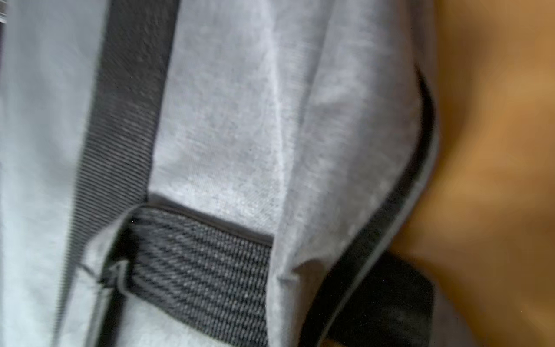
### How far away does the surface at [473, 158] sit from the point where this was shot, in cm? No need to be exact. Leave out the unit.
8

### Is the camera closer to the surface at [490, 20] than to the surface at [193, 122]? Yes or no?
Yes

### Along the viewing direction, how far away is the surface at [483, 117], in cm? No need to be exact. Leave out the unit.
8

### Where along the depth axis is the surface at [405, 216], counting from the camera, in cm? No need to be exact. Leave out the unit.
9

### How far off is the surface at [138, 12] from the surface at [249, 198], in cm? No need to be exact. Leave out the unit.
8

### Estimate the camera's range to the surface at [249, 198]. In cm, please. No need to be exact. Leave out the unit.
9

